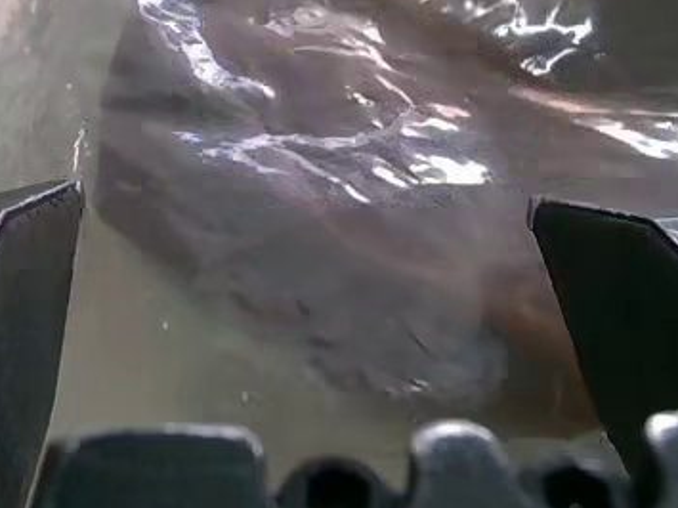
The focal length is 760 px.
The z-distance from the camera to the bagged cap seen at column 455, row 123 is 127mm.
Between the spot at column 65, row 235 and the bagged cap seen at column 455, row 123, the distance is 67mm.
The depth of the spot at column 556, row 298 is 102mm.
